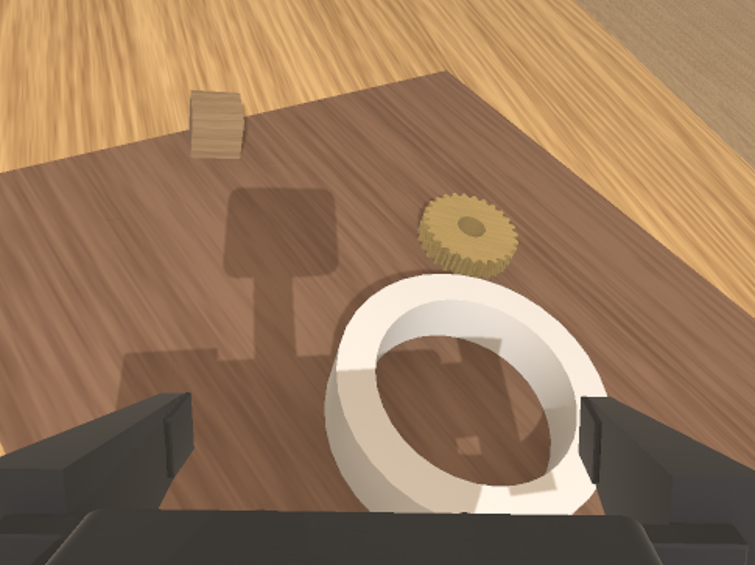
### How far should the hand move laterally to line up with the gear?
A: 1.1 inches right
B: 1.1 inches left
A

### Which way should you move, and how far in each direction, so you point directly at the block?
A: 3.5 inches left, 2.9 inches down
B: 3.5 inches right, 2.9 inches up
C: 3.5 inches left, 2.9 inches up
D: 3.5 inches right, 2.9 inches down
C

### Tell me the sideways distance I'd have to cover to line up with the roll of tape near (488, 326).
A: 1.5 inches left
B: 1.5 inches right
B

